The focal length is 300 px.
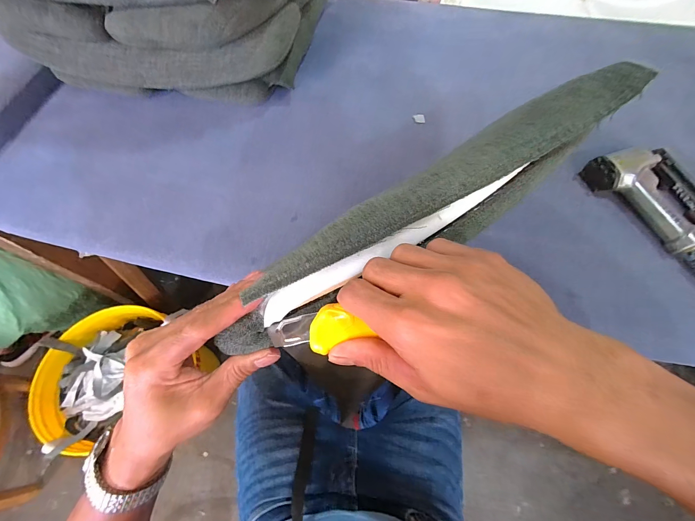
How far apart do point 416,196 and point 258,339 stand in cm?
15.3

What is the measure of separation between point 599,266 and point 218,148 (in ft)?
1.979

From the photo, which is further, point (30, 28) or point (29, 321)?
point (29, 321)

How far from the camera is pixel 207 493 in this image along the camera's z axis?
89.8cm

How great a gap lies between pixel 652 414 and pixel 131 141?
26.48 inches

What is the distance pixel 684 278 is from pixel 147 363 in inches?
24.63

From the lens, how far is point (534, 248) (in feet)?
1.446

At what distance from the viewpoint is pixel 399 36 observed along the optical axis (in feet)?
2.160

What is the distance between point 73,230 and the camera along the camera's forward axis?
44.8 centimetres

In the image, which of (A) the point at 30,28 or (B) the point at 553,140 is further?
(A) the point at 30,28

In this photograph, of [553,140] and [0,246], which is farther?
[0,246]

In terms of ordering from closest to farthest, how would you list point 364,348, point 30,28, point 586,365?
point 586,365
point 364,348
point 30,28

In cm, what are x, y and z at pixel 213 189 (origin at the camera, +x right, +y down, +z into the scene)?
(-20.6, -10.9, 46.5)

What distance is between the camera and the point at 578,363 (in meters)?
0.139

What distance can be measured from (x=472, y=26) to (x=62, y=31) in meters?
0.768

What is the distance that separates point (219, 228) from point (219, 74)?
232 millimetres

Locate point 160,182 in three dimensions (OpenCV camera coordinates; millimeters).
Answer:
(-288, -121, 465)

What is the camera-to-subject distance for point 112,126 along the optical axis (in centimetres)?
51.8

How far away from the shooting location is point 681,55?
653 millimetres

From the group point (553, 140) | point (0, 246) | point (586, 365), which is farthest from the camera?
point (0, 246)

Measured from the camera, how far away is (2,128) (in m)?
0.496

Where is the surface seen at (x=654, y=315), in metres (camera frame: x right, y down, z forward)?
(0.412, 0.074, 0.405)

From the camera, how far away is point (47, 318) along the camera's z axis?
0.772 m
